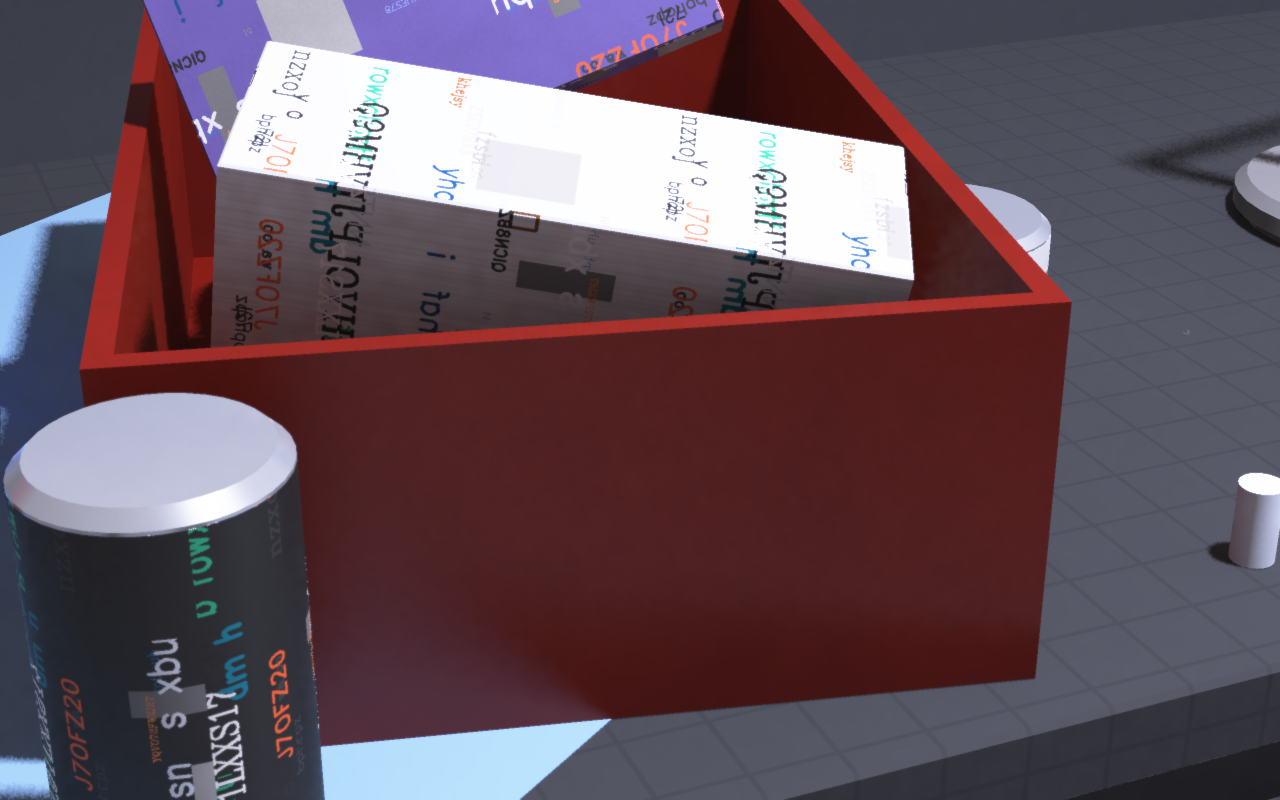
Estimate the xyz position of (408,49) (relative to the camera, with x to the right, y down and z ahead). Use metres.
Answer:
(-0.075, -0.114, 0.677)

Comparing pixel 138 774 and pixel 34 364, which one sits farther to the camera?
pixel 34 364

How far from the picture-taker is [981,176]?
100.7cm

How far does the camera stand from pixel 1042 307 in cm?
55.8

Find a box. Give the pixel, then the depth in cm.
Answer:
(527,208), 56.3 cm

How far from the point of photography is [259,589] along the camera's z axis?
47.1 cm

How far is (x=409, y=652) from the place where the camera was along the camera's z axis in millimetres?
572

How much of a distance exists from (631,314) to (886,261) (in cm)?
7.2

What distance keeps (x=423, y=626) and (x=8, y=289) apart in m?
0.389

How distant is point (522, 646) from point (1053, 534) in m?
0.205

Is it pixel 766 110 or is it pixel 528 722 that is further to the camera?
pixel 766 110

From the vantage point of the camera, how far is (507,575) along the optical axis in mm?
567

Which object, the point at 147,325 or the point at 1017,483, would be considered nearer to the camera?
the point at 1017,483

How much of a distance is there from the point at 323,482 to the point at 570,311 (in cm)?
8.6

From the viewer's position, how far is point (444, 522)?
21.90 inches

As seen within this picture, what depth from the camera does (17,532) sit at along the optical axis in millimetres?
465

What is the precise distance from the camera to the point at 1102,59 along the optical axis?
118.5cm

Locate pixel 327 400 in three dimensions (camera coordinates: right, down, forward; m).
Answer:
(-0.080, 0.000, 0.535)
